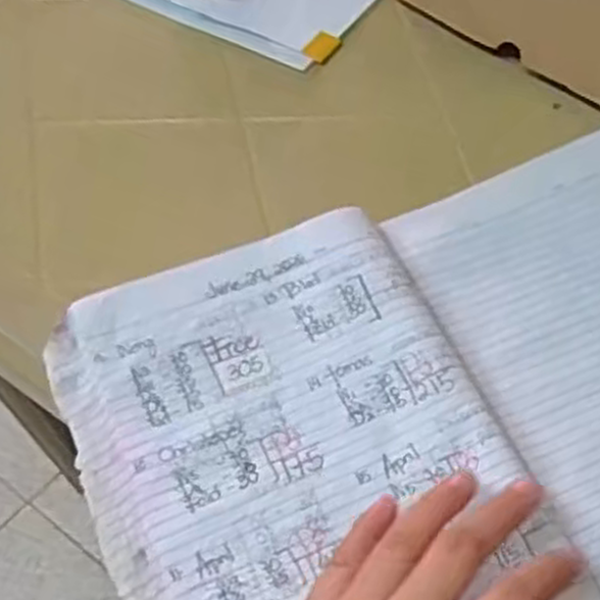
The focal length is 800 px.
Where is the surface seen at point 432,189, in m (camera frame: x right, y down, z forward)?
(0.087, -0.072, 0.527)

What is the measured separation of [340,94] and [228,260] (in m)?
0.173

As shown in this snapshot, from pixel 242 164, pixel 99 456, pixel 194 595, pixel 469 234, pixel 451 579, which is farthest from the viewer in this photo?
pixel 242 164

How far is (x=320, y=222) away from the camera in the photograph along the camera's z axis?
0.455 metres

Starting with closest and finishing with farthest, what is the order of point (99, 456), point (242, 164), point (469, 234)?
point (99, 456), point (469, 234), point (242, 164)

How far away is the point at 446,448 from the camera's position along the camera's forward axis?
38.1 centimetres

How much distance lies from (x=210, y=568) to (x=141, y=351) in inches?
4.67

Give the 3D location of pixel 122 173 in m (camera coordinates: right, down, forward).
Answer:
(-0.108, -0.077, 0.522)

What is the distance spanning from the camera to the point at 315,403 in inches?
15.88

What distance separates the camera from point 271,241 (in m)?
0.455

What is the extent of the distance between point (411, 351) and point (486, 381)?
4.6cm

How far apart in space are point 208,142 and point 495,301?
0.214 meters

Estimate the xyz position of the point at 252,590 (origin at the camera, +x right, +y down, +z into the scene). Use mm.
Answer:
(-21, 131, 357)

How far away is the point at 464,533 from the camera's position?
297 mm

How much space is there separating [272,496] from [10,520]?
84.8 centimetres

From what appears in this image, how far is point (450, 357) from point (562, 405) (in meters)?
0.068

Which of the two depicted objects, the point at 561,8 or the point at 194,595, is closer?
the point at 194,595

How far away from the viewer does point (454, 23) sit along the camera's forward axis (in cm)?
57.7

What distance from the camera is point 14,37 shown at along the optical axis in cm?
59.4

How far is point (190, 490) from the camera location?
15.11 inches

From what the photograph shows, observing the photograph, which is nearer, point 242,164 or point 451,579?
point 451,579

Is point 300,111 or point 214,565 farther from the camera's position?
point 300,111

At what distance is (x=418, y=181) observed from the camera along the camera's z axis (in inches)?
20.85
